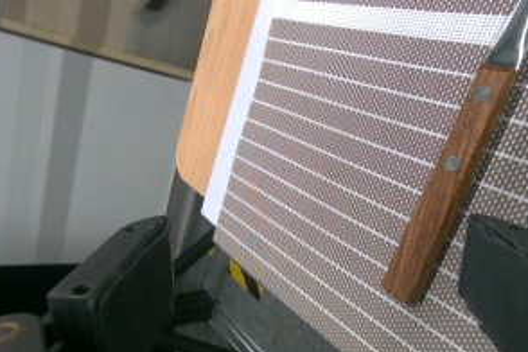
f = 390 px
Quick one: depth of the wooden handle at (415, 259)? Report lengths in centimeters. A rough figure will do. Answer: 16 cm
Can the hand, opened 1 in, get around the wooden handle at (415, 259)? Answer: yes
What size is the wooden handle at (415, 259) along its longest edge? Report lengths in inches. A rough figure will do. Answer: 4 in
